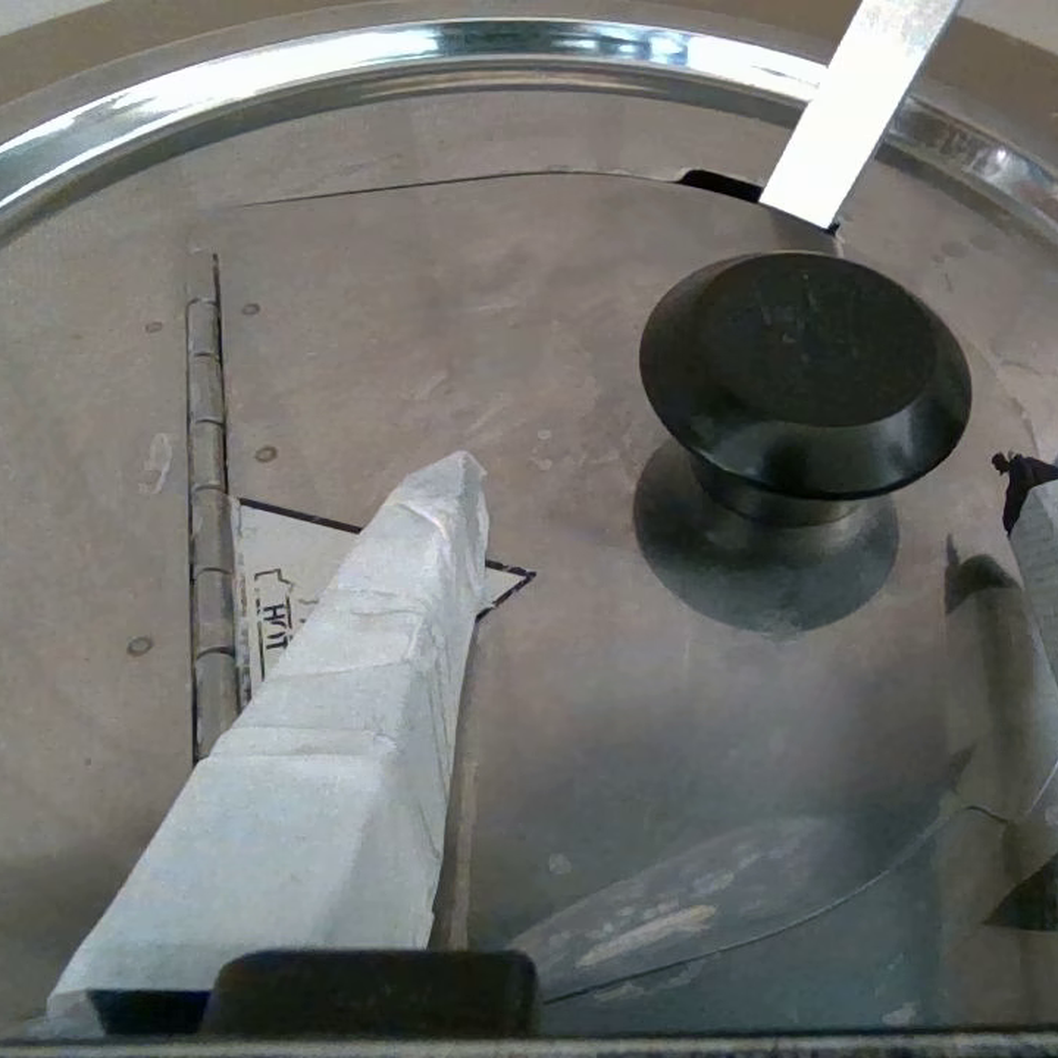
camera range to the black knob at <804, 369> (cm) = 11.9
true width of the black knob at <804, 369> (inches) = 1.6
